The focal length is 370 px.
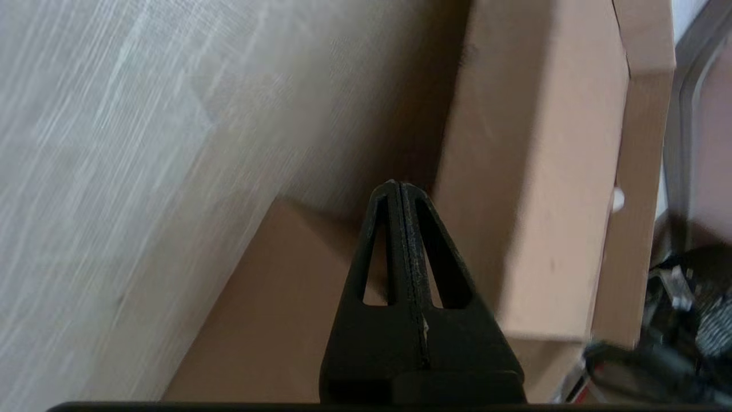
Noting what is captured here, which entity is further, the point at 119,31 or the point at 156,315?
the point at 156,315

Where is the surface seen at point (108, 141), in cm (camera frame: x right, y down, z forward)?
(-12.9, -3.7, 19.6)

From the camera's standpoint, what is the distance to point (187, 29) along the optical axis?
19.5cm

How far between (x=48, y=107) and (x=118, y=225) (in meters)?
0.069

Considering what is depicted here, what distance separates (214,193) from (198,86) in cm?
6.5

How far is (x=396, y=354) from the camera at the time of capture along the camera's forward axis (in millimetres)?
72

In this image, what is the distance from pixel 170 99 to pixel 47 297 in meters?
0.128

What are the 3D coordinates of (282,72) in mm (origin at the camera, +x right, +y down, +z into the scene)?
(-48, -88, 236)

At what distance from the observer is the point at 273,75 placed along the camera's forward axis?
0.765 feet

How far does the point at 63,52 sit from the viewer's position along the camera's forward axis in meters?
0.170

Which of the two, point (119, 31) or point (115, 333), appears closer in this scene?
point (119, 31)

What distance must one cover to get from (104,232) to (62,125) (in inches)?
2.44

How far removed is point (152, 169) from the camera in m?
0.214

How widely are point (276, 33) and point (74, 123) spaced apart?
0.116 meters

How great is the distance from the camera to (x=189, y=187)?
0.753 feet

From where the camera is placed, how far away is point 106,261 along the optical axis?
0.220 metres

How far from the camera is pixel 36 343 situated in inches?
8.49

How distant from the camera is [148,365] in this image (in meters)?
0.256

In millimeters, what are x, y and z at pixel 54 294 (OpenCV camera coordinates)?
(-168, 45, 211)

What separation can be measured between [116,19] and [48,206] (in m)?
0.099
